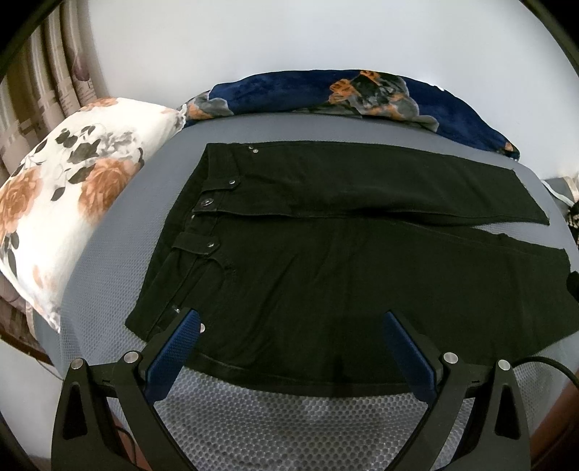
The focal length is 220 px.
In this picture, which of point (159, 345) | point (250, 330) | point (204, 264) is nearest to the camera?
point (159, 345)

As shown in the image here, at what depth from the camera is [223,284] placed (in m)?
0.230

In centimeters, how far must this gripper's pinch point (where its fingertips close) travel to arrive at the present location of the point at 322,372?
9.2

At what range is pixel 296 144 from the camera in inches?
15.23

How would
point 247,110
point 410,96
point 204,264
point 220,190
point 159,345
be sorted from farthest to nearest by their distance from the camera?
point 247,110, point 410,96, point 220,190, point 204,264, point 159,345

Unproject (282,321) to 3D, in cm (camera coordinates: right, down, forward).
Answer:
(-0.5, 7.2, 20.3)

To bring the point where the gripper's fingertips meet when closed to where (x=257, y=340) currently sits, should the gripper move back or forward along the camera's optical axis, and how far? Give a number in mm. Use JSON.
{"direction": "forward", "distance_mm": 62}

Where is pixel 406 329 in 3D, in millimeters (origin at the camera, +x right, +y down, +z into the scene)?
(52, 37, 84)

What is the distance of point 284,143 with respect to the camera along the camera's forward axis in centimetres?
39.1

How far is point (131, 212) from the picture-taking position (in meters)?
0.314

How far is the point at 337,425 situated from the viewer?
14.0 centimetres

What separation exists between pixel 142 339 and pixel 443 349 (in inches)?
12.48

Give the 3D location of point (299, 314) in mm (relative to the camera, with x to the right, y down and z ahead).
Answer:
(11, 66, 207)

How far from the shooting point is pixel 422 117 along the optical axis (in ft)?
1.328

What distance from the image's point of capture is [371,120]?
460 millimetres

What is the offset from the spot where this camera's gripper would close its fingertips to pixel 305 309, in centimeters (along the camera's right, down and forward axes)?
(1.7, 2.7, 7.9)

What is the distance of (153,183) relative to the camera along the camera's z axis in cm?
35.5

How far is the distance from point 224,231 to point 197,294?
0.087 meters

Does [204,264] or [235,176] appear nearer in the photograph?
[204,264]

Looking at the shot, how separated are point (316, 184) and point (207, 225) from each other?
16.2 cm

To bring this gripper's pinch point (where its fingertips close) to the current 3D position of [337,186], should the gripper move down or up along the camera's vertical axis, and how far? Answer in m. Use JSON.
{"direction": "up", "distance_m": 0.117}

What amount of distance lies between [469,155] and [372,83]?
0.295 m

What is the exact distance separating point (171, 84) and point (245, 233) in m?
0.623

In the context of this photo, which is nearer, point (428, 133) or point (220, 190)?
point (220, 190)

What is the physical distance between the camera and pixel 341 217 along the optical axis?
0.276 metres

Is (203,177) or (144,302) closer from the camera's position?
(144,302)

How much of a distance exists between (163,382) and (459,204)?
41.0 cm
